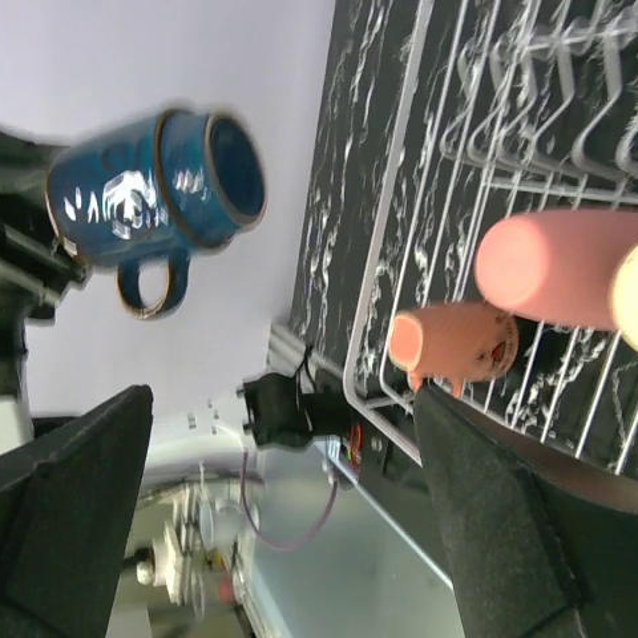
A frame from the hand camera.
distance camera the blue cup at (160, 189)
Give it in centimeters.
It's 20.3 cm away.
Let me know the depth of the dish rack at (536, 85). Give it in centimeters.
It's roughly 44.1 cm from the lens.
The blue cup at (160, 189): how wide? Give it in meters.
Roughly 0.093 m.
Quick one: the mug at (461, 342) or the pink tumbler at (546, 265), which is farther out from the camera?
The mug, I'd say.
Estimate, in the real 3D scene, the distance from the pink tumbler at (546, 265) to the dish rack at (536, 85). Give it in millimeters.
They're about 249 mm apart.
